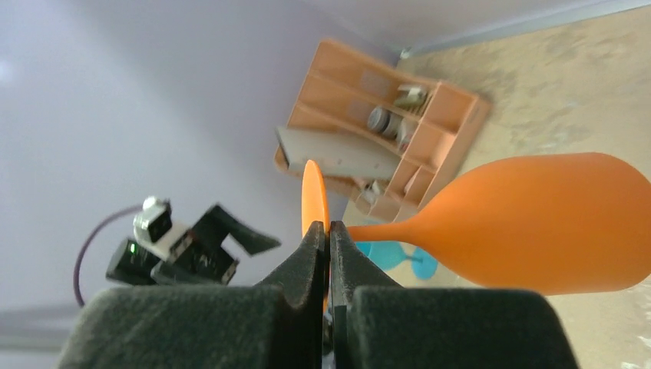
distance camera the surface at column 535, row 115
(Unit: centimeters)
55.7cm
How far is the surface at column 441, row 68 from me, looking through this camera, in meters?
0.807m
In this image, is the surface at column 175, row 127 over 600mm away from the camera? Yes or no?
yes
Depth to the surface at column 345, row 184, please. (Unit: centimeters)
94.1cm
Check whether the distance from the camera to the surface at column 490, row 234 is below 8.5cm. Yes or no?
no
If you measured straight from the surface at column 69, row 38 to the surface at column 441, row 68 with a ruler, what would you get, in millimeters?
846mm
